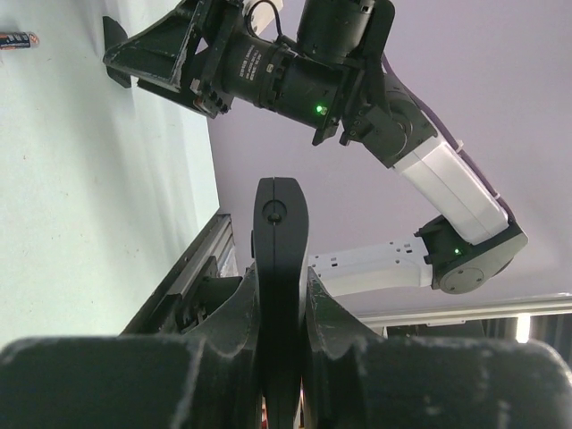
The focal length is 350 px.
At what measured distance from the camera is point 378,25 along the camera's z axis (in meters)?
0.279

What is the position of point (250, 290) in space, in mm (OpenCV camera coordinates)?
(-12, 23, 112)

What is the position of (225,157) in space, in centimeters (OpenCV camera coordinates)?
(-14.1, -13.3, 77.8)

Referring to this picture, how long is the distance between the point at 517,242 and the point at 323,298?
1.304ft

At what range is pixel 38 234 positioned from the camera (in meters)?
0.225

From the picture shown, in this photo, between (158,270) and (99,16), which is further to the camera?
(158,270)

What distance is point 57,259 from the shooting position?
240mm

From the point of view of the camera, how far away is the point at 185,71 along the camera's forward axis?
30.5 centimetres

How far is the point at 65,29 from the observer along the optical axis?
26.9 cm

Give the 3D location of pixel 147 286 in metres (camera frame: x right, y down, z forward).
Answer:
(-0.152, 0.074, 0.373)

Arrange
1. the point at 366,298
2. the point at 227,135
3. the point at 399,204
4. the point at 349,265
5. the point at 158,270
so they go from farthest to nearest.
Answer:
the point at 366,298, the point at 399,204, the point at 227,135, the point at 349,265, the point at 158,270

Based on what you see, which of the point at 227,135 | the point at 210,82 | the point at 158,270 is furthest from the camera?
the point at 227,135

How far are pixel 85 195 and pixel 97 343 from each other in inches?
11.17

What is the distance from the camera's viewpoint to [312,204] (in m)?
0.817

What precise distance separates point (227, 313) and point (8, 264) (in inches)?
7.09

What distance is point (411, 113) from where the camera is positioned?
320 millimetres

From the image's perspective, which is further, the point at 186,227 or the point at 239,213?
the point at 239,213

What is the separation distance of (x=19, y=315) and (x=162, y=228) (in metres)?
0.227

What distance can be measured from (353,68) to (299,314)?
10.29 inches

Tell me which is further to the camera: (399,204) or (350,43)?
(399,204)

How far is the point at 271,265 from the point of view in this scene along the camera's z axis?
83mm

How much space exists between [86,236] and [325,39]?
0.245 metres

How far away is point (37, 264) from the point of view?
0.221 meters
